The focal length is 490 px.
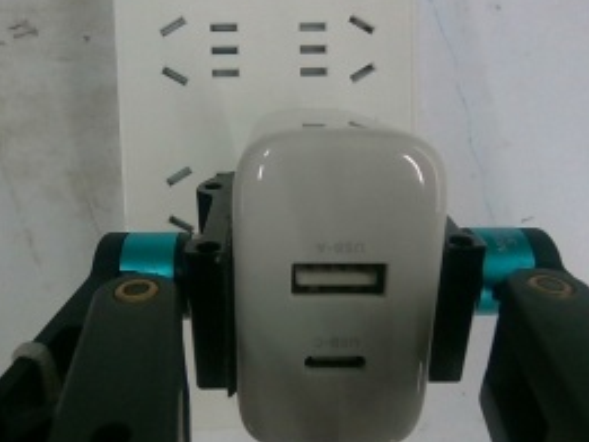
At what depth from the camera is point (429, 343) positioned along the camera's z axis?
8.7 centimetres

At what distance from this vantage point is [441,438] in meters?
0.184

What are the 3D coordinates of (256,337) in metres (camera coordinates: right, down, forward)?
(-0.007, 0.020, 0.085)

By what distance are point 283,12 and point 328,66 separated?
0.020 meters

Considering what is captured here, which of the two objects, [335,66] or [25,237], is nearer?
[335,66]

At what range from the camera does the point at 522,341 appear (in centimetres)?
7.1

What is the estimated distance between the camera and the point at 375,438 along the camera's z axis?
9.0 centimetres

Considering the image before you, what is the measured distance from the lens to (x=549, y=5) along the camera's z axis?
18.0 centimetres

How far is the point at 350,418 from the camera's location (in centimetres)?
8.9

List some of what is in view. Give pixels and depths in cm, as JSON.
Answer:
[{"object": "white USB charger", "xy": [339, 292], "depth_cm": 8.4}, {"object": "strip", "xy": [267, 59], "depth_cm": 14.1}]

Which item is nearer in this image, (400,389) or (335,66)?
(400,389)

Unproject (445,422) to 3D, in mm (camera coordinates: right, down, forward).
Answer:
(57, 76, 184)

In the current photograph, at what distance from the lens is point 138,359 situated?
61 millimetres

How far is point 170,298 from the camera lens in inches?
2.90

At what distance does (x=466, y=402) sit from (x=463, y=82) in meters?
0.118

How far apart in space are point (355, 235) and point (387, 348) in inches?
0.85

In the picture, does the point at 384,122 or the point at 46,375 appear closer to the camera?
the point at 46,375

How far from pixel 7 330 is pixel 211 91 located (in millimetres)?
110
